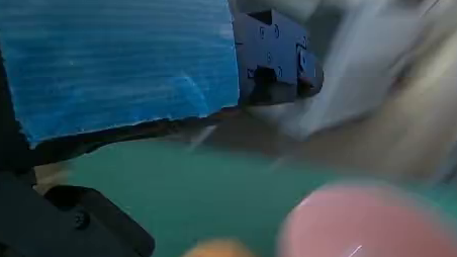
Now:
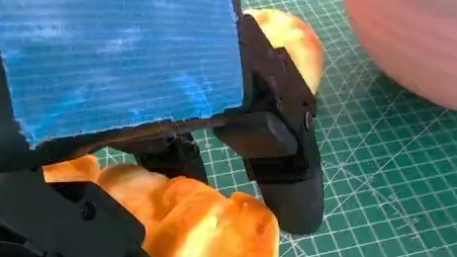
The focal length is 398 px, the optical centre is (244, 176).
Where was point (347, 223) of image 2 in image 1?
out of view
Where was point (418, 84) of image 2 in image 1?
out of view
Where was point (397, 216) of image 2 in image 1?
out of view
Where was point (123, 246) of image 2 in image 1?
on the gripper
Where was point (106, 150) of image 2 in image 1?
out of view
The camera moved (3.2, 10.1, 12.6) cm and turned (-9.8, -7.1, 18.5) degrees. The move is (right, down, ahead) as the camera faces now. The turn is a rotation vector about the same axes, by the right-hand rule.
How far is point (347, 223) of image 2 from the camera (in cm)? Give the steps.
In image 1: out of view, so can't triangulate
Depth by eye ≈ 18.8 cm
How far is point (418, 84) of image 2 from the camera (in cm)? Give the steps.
In image 1: out of view, so can't triangulate
Depth by eye ≈ 19.9 cm
